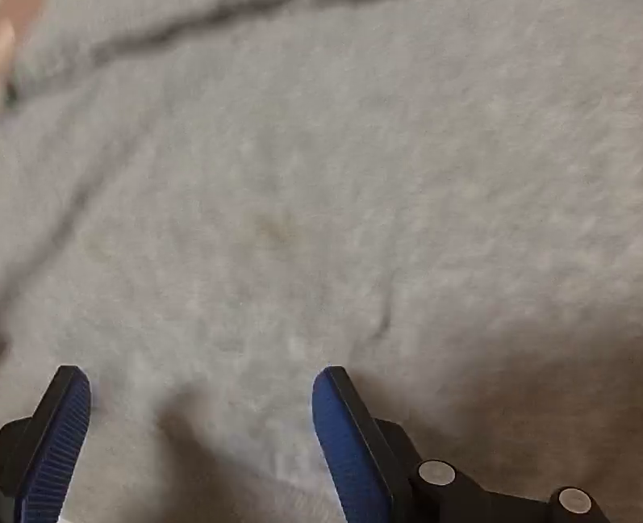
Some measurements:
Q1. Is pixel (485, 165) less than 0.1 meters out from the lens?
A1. no

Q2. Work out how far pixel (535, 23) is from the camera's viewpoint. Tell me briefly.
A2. Roughly 0.160 meters.

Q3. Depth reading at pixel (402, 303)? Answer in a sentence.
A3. The depth is 0.135 meters.

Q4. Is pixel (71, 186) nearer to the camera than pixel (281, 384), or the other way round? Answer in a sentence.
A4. Pixel (281, 384) is the nearer one.

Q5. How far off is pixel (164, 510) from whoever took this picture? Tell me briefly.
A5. Close to 0.128 meters.

